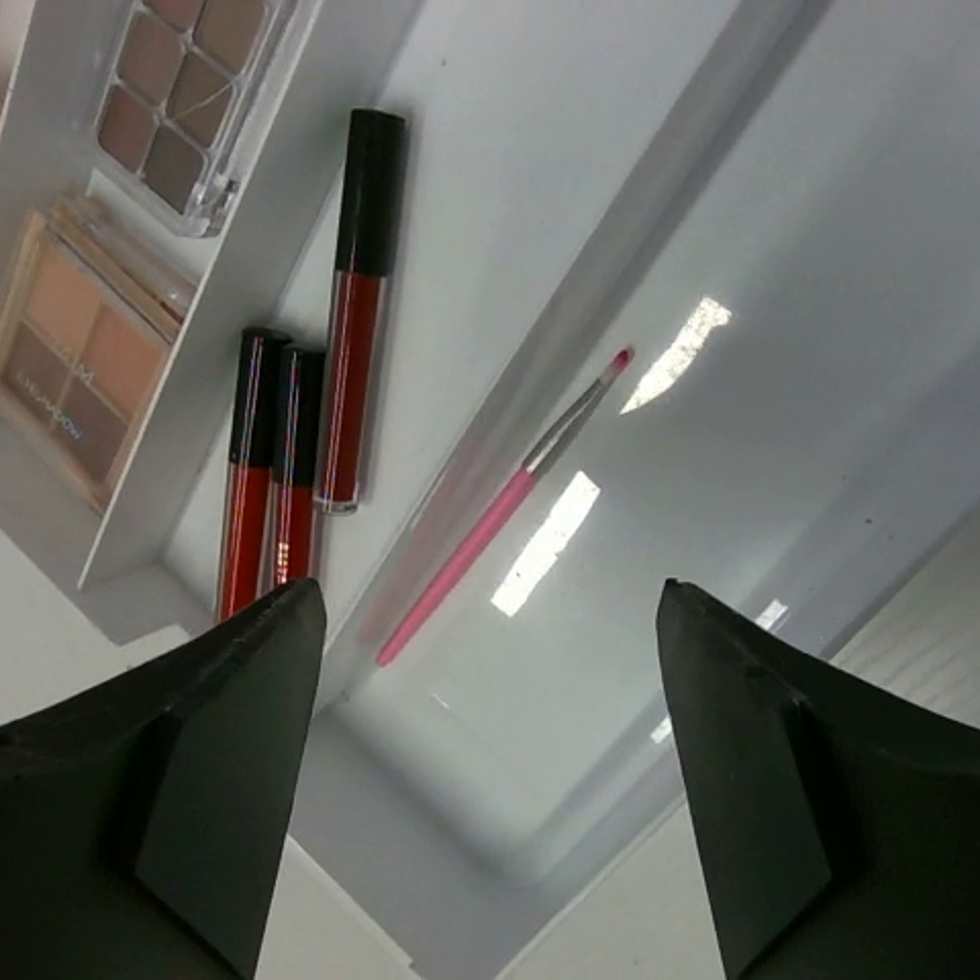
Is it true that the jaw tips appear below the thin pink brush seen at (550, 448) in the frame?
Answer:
Yep.
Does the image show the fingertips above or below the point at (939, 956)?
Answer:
In the image, the fingertips are above the point at (939, 956).
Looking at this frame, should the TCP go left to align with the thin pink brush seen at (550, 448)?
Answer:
nope
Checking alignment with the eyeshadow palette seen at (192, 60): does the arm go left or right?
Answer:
Hmm, left.
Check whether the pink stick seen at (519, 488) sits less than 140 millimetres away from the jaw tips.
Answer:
yep
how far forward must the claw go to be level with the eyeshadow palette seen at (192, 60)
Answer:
Something like 14 centimetres.
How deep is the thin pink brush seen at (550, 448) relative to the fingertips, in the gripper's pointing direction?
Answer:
Roughly 6 centimetres.
